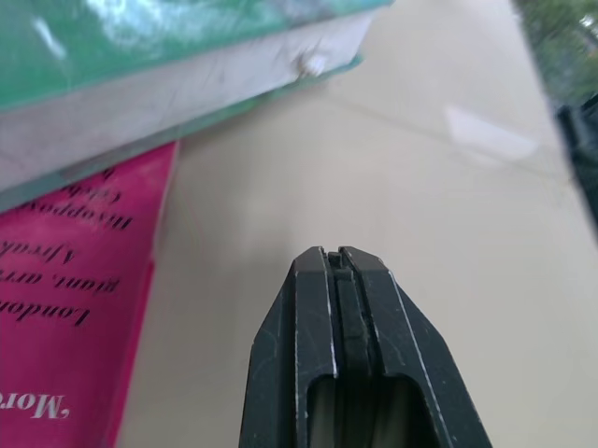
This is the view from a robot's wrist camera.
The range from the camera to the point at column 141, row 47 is 96 mm.
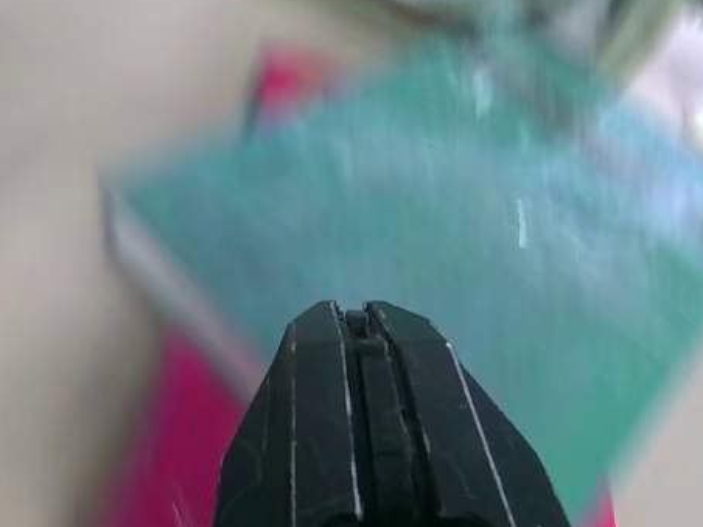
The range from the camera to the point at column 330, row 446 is 61 mm.
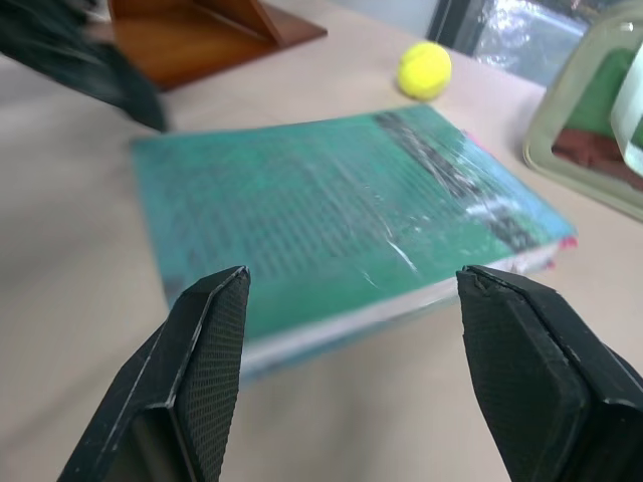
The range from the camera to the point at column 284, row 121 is 382 mm.
